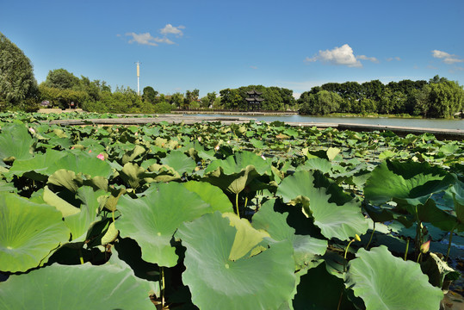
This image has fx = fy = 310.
Q: how far away is the lotus leaf near 158,220 from the camera in this shot
I need it in centimetres.
A: 150 centimeters
Q: Camera distance of the surface at 423,184 (centimetres)?
A: 156 centimeters
Q: what is distance of the surface at 411,182 to the camera
I need it in centimetres.
A: 157 centimeters
Q: How far is it from the surface at 391,263 over to the lotus leaf near 158,220 (centimetres)?
A: 114 centimeters
